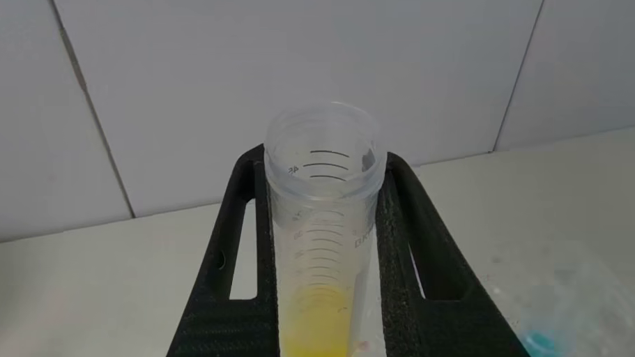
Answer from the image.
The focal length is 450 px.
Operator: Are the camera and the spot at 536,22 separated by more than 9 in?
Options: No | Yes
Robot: Yes
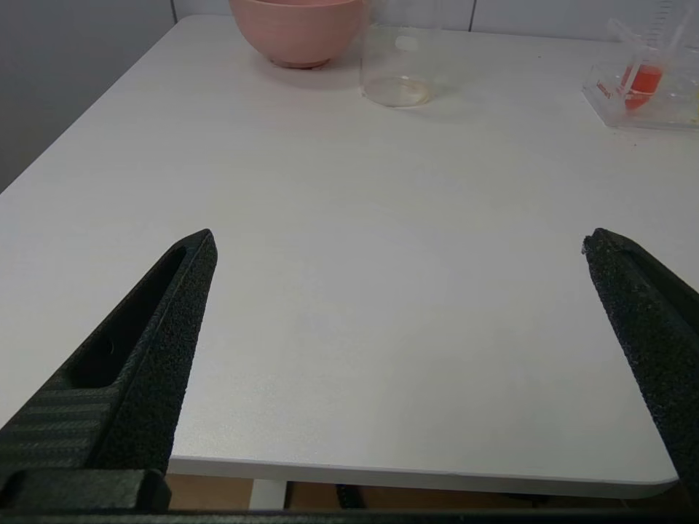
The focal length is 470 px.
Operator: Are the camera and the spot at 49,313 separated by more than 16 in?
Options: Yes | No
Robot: No
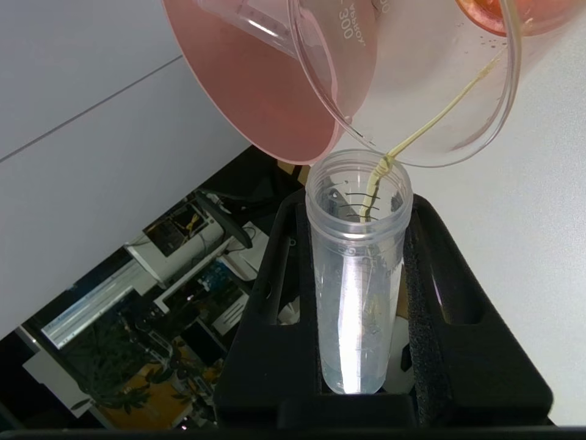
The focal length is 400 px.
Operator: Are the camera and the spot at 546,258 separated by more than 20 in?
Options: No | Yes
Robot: No
